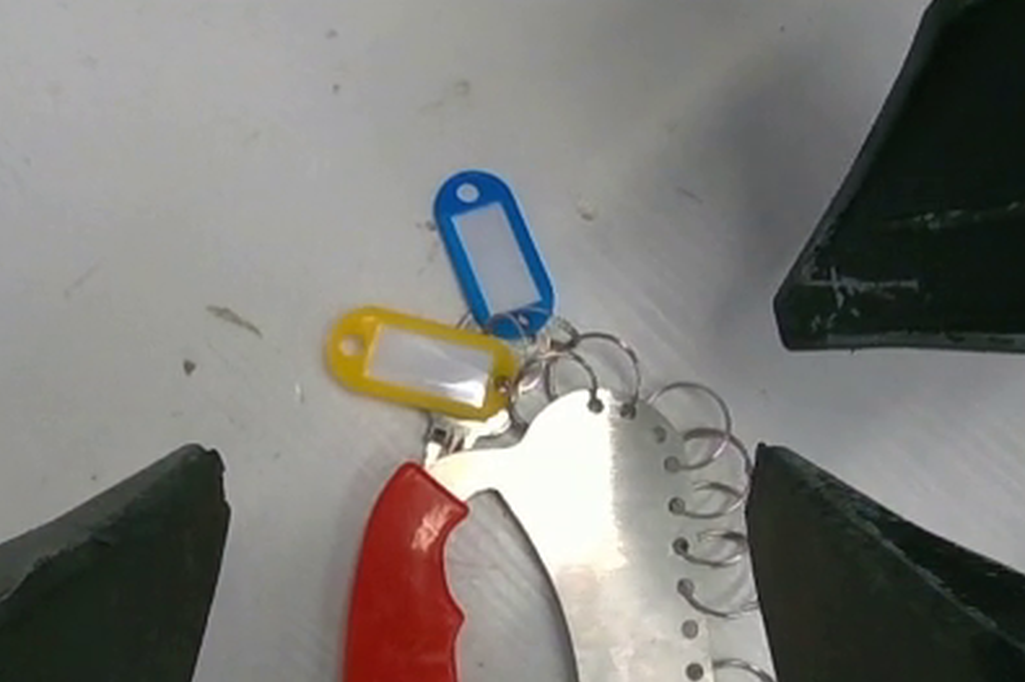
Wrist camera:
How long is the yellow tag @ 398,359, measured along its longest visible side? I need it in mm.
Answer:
Approx. 47 mm.
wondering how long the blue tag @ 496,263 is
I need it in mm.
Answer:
Approx. 49 mm.
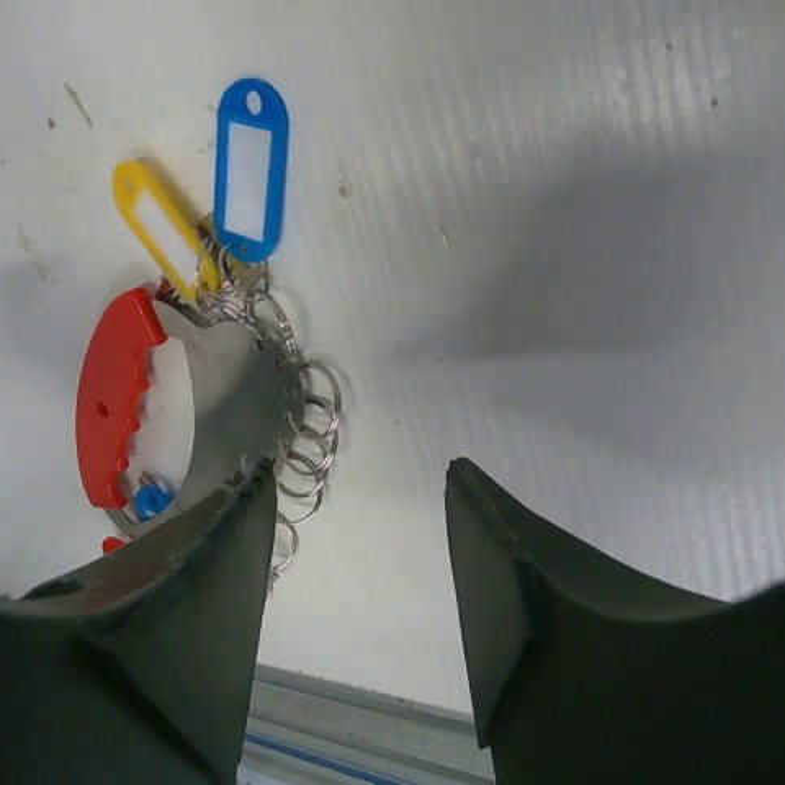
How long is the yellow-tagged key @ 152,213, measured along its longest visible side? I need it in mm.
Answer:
Approx. 46 mm.
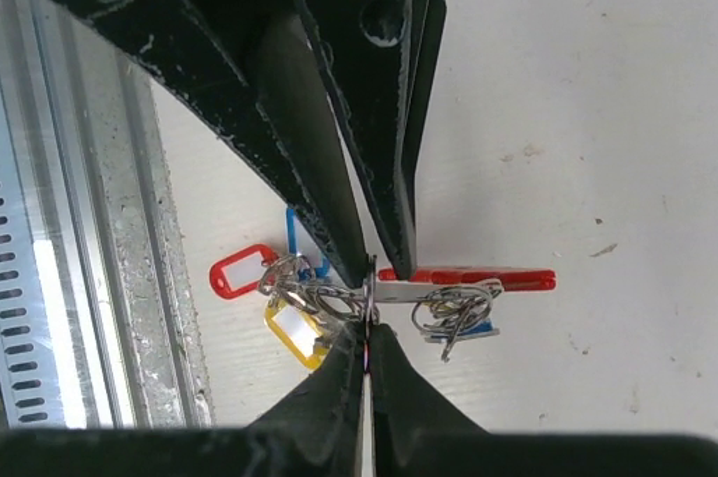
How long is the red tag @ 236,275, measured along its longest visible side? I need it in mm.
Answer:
Approx. 42 mm.
